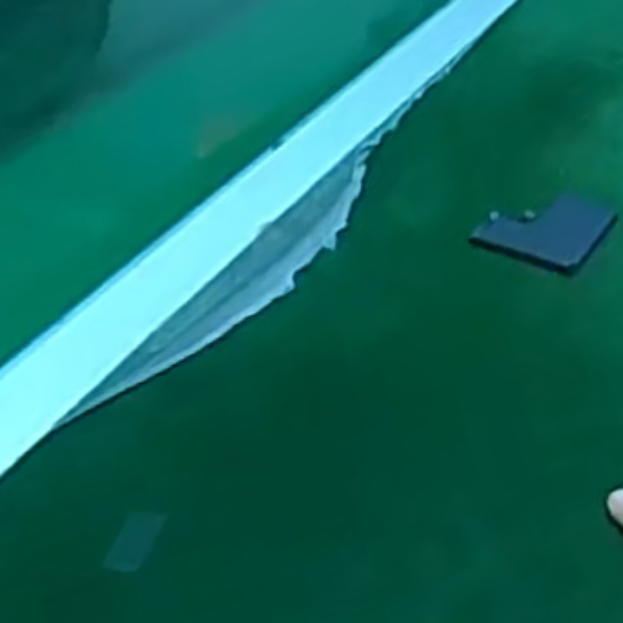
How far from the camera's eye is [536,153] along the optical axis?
0.755 metres

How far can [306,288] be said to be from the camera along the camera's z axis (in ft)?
2.029

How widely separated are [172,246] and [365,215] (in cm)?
10.6

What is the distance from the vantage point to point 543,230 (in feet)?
2.239

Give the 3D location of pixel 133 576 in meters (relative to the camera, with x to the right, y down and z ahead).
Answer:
(-0.067, 0.099, 0.454)

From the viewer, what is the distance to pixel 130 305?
61.2 centimetres

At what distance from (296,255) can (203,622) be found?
25.4 cm

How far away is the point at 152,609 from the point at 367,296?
0.740 feet

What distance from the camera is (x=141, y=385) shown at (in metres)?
0.543

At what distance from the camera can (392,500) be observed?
49.5cm

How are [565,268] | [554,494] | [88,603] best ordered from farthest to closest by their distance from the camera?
[565,268]
[554,494]
[88,603]

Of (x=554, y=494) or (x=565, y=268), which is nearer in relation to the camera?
(x=554, y=494)

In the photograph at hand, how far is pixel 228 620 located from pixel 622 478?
0.581 feet

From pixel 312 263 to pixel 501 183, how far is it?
0.144 metres

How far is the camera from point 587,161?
761mm

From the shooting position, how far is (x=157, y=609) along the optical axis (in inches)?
17.42

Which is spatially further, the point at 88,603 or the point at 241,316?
the point at 241,316

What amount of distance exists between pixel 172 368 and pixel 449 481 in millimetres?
136

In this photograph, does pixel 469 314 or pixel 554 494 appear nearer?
pixel 554 494

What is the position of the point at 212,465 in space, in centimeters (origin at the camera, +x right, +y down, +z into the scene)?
(-4.1, 6.4, 50.7)

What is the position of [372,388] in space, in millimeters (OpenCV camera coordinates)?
(28, 35, 556)

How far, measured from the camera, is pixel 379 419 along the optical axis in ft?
1.764

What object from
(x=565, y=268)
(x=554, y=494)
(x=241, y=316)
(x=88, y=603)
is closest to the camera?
(x=88, y=603)
